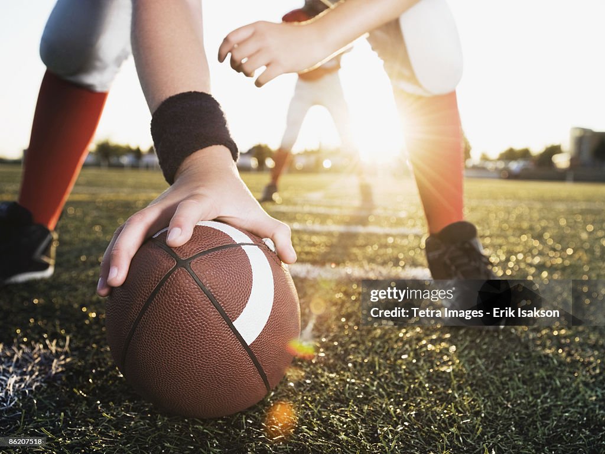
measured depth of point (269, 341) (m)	0.75
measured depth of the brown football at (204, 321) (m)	0.72
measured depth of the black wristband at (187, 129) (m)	0.73
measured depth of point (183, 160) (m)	0.74
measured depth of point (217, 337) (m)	0.73
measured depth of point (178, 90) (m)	0.75
